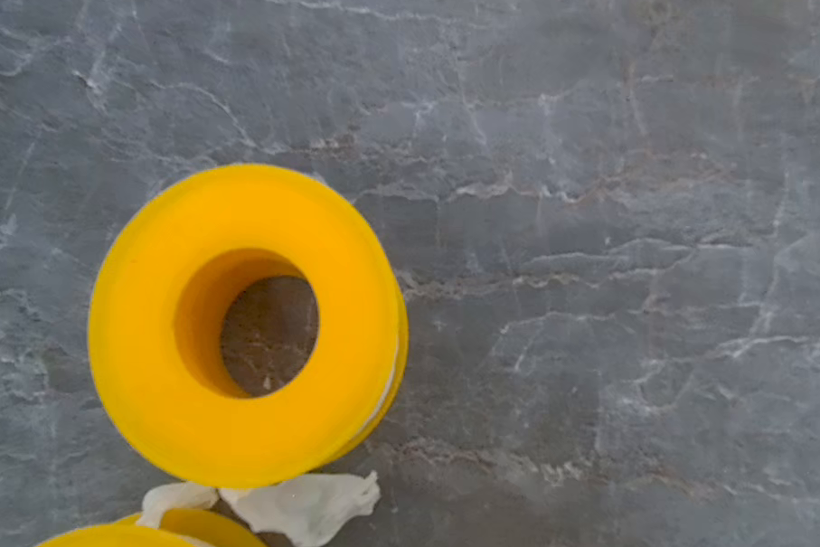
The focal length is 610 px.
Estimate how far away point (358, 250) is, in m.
0.12
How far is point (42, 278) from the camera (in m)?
0.14
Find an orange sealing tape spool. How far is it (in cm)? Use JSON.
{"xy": [248, 223], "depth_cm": 11.8}
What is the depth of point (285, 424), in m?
0.11
